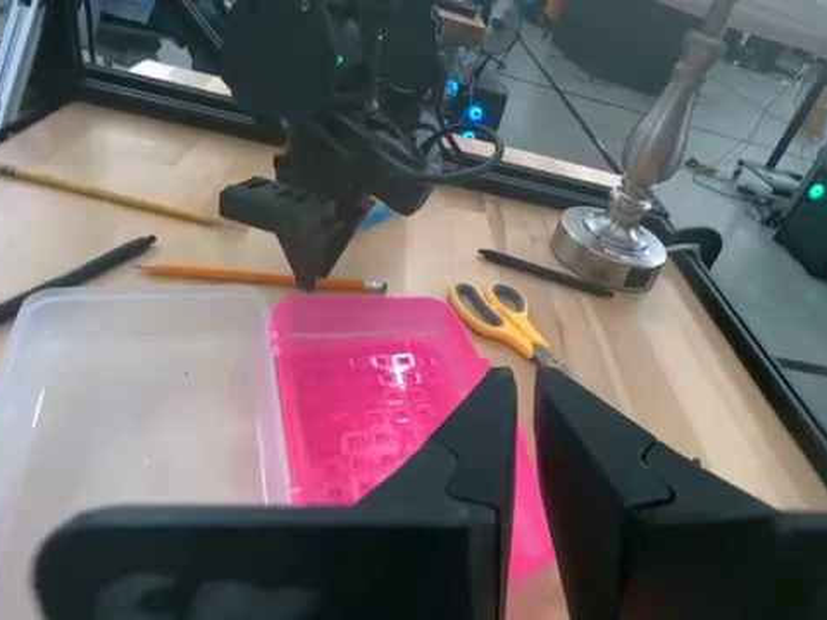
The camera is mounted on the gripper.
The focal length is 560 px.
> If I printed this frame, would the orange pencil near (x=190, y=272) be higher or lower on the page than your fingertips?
higher
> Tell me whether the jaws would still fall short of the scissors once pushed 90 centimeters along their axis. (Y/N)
N
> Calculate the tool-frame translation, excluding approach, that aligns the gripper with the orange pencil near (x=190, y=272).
22.5 centimeters to the left, then 6.8 centimeters down
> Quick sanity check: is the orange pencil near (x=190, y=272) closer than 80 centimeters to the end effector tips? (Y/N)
Y
